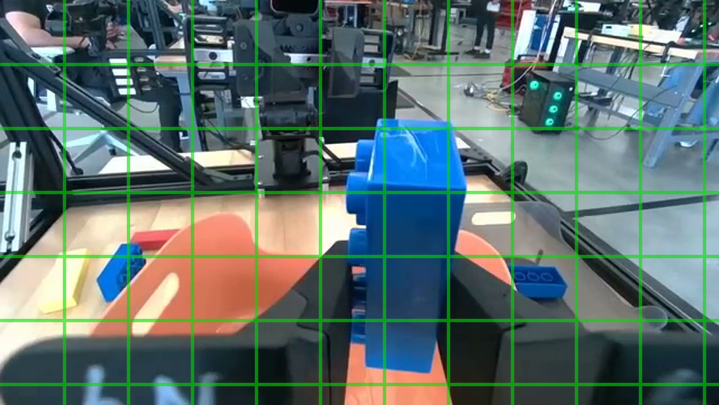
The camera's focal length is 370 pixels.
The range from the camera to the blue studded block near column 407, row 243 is 8 centimetres.
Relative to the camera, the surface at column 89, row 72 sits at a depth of 161 centimetres.
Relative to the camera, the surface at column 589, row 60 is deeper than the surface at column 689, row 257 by 164 centimetres.
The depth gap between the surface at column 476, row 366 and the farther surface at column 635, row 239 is 193 centimetres.
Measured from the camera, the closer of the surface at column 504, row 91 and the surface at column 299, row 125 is the surface at column 299, row 125.
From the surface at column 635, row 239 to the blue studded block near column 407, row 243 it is 246 centimetres.
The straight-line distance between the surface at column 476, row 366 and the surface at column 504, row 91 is 458 centimetres.
